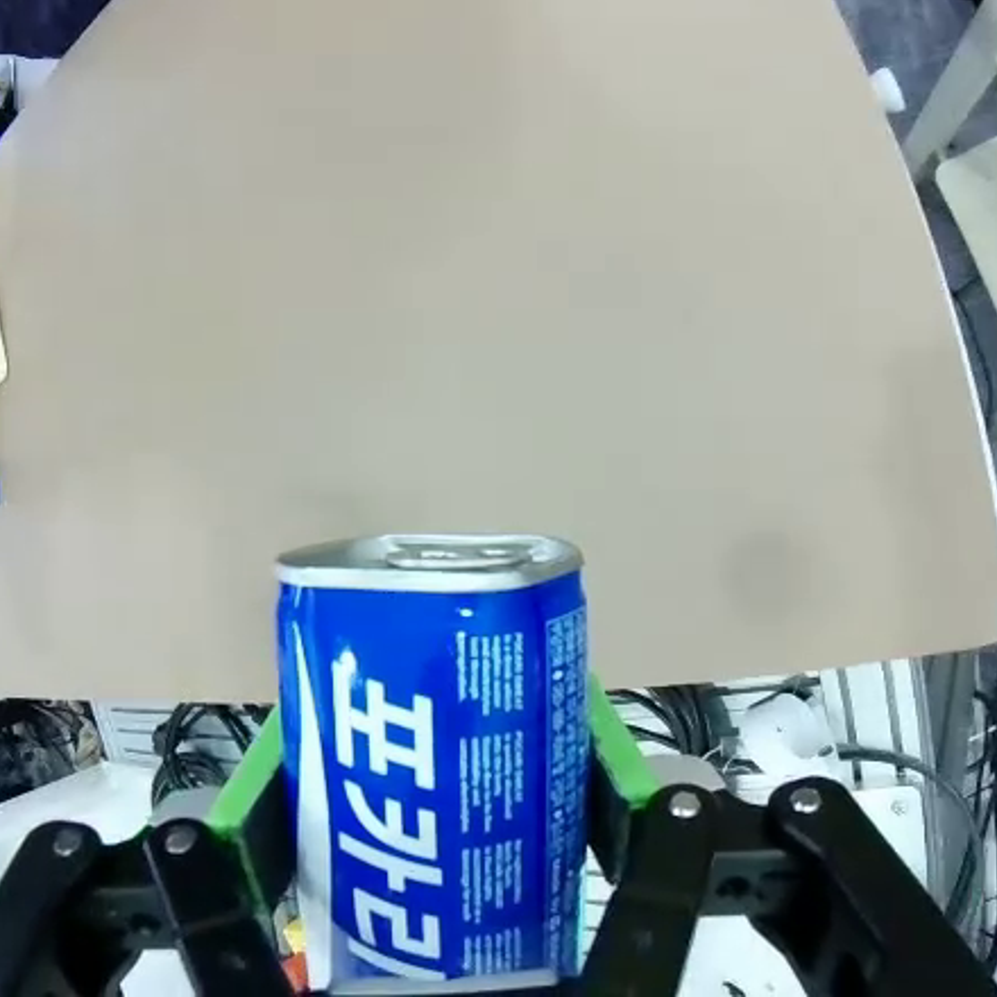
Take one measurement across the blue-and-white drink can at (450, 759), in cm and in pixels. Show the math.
Physical size ~ 4.3 cm
Edge pixels: (283, 766), (587, 755)
Size in pixels = sqrt((587 - 283)**2 + (766 - 755)**2) = 304 px
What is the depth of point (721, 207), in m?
0.332
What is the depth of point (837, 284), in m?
0.308
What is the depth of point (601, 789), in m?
0.114
